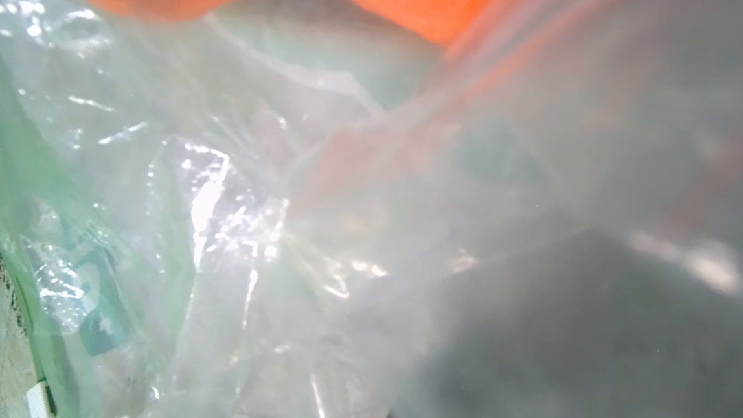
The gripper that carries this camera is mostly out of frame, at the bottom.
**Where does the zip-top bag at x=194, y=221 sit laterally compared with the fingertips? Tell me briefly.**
Looks like 2.3 inches left.

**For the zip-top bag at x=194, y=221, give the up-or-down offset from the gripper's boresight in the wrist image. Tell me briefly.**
0.9 inches up relative to the gripper axis.

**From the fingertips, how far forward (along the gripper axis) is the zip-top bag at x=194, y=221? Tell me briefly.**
It's 1.4 inches.

